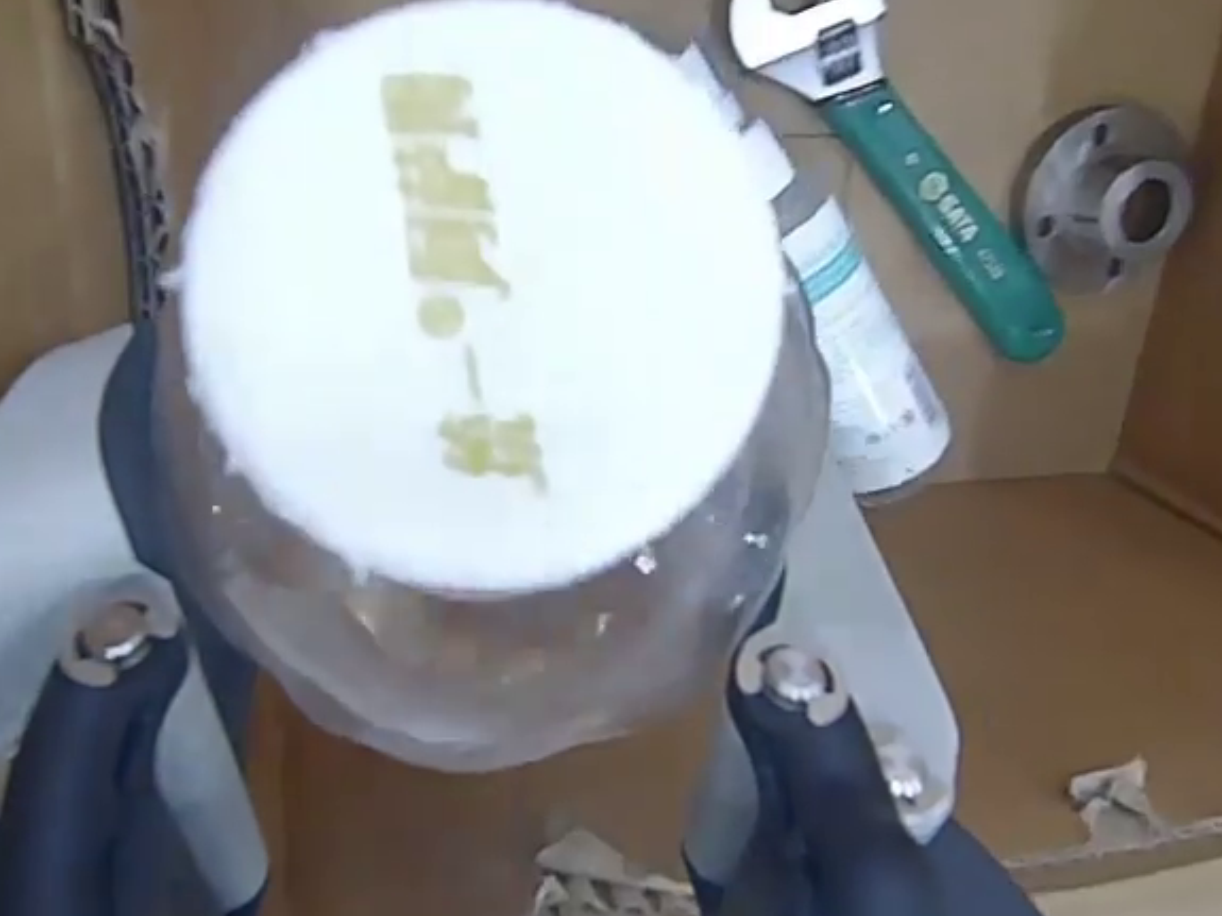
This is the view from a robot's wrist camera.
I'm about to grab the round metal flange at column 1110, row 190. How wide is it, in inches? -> roughly 2.3 inches
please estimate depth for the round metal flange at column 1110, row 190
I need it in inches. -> roughly 11.7 inches
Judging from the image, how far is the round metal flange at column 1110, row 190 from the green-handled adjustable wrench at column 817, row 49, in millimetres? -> roughly 102 millimetres
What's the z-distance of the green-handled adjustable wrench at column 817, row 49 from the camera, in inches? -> roughly 11.0 inches
